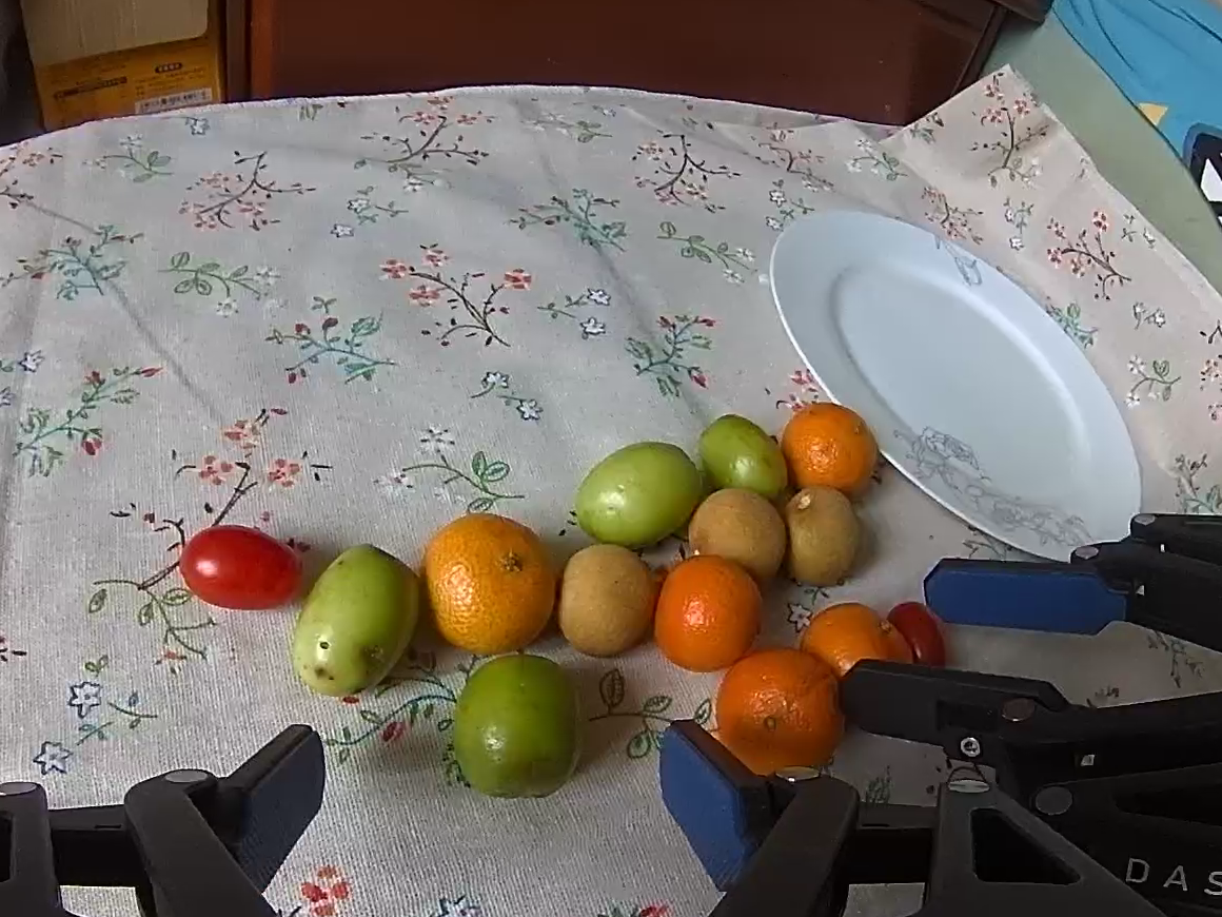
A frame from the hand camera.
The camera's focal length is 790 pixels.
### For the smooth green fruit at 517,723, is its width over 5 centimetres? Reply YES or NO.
NO.

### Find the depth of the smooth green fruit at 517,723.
16.4 centimetres.

